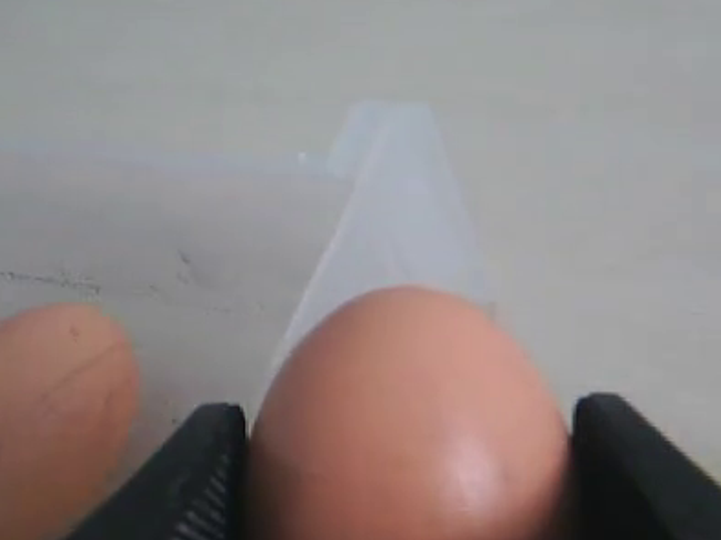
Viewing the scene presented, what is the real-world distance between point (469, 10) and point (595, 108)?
0.076 meters

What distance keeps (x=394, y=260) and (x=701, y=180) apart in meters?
0.102

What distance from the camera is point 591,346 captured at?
8.93 inches

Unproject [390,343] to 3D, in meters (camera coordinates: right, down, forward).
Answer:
(0.004, 0.009, 0.110)

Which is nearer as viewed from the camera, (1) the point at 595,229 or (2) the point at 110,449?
(2) the point at 110,449

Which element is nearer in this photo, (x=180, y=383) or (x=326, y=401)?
(x=326, y=401)

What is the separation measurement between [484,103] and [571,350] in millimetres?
103

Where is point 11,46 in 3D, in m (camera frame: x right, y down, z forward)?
(-0.153, -0.098, 0.400)

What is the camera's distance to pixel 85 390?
0.672 feet

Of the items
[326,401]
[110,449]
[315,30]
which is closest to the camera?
[326,401]

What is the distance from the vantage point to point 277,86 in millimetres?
332

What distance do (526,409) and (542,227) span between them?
6.07 inches

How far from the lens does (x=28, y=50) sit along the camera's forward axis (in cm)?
39.5

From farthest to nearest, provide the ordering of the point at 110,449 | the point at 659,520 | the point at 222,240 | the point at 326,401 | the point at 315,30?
1. the point at 315,30
2. the point at 222,240
3. the point at 110,449
4. the point at 326,401
5. the point at 659,520

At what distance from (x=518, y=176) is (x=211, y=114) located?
0.123m

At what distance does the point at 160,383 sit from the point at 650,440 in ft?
0.589

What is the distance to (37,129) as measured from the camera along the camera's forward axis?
13.97 inches

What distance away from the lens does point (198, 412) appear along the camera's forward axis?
115 millimetres

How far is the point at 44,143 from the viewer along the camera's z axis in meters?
0.347

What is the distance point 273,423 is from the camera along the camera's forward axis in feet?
0.362

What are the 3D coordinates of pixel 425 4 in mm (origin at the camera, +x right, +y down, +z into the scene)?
(25, -102, 340)

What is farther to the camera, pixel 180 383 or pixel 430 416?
pixel 180 383

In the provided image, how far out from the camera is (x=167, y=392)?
0.835 feet
